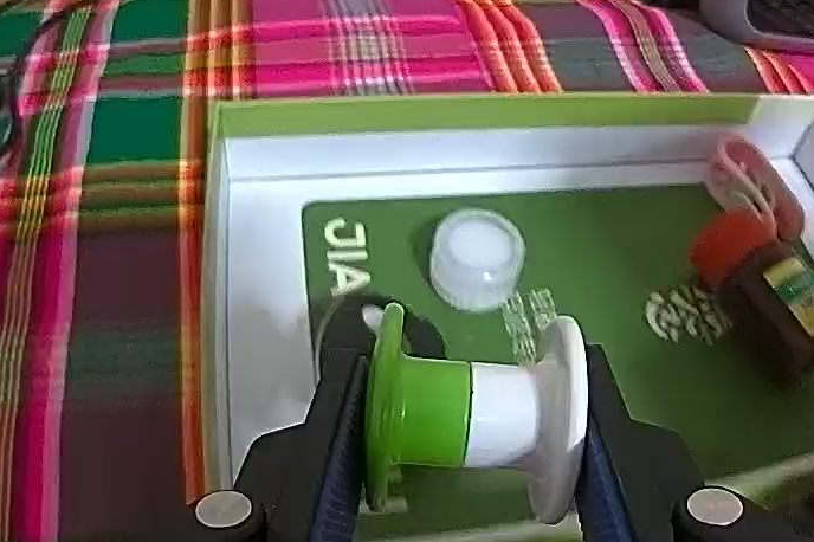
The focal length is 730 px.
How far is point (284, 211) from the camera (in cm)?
23.8
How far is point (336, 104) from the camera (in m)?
0.231
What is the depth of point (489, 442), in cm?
10.0
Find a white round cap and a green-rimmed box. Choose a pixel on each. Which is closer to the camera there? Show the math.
White round cap: at (476, 260), depth ~ 21.3 cm
Green-rimmed box: at (325, 201), depth ~ 24.4 cm
Compare the depths: 21.3 < 24.4
Closer: white round cap
